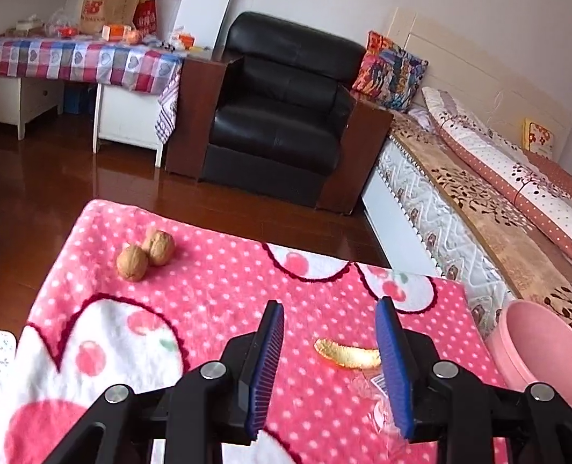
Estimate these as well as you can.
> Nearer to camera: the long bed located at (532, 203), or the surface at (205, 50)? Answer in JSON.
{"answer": "long bed located at (532, 203)"}
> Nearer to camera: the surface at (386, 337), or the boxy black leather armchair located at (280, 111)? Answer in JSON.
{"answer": "surface at (386, 337)"}
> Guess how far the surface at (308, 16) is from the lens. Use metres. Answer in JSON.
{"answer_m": 1.624}
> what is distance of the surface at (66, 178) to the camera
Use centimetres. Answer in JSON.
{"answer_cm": 119.6}
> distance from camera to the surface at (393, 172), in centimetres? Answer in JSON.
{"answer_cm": 127.1}
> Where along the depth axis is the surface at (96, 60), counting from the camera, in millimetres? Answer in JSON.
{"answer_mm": 1121}
